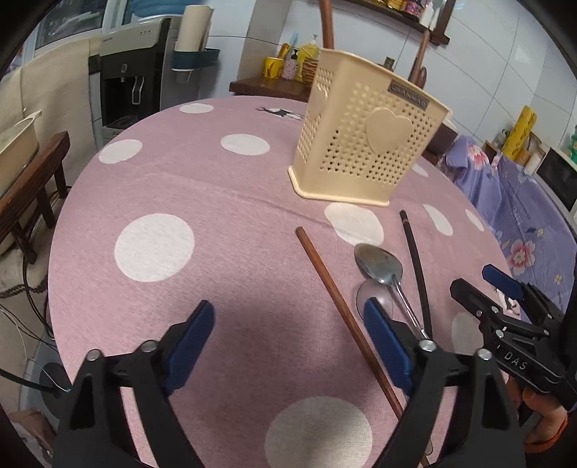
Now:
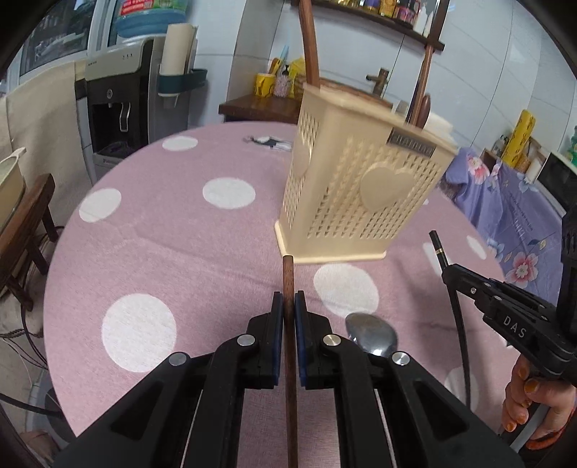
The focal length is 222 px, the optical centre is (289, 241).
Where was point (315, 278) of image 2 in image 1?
[326, 210]
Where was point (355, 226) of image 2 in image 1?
[361, 166]
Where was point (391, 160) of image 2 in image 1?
[391, 107]
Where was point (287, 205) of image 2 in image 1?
[301, 146]
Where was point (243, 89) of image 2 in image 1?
[252, 71]
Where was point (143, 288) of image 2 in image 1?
[163, 209]
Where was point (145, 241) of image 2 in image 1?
[167, 174]
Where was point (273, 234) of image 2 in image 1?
[287, 175]
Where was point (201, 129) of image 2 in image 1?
[216, 99]
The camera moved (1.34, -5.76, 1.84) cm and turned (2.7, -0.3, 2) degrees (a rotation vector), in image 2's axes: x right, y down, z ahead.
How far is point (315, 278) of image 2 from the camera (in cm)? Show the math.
Same point in image 1: (326, 210)
Lens distortion: small
With the camera's turn undone = (326, 210) rotated by (-2.7, 0.3, -2) degrees = (326, 219)
Parallax in y = 219 − 278 = -59 px
Pixels from centre = 219 − 241 = -22 px
Depth = (focal length × move down − pixels from centre × move ahead) ÷ parallax = (222 × (-5.76) − (-22) × 1.84) ÷ (-59) = (-1278.72 − (-40.48)) ÷ (-59) = -1238.24 ÷ (-59) = 21.0 cm
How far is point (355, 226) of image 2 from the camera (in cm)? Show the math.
Same point in image 1: (361, 166)
Lens distortion: too large to triangulate
Depth ≈ 19.7 cm
